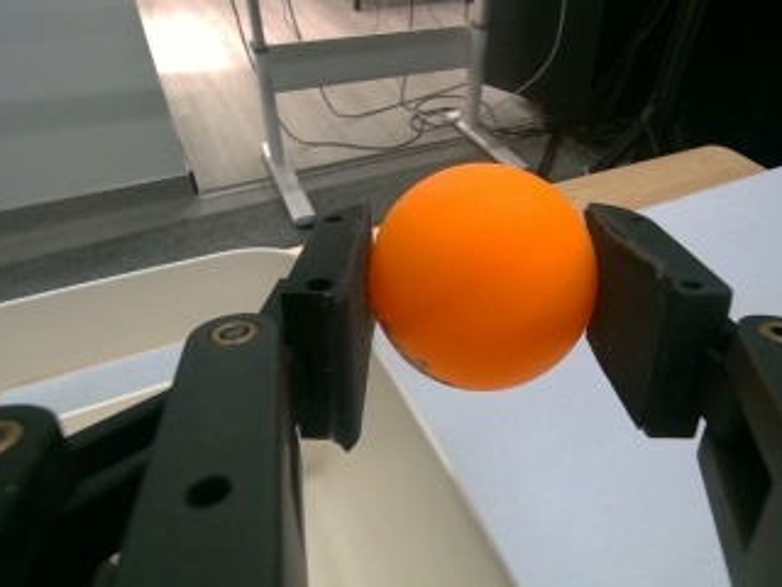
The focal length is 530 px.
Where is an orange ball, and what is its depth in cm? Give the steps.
Pixel: (482, 262)
Edge pixels: (482, 165), (482, 390)
Size in pixels = 390 - 165 = 225 px
Real size: about 4.5 cm
Distance = focal length * real size / size in pixels = 530 * 4.5 / 225 = 10.6 cm
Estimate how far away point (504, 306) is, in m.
0.097
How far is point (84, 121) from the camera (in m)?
1.464
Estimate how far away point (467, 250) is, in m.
0.097
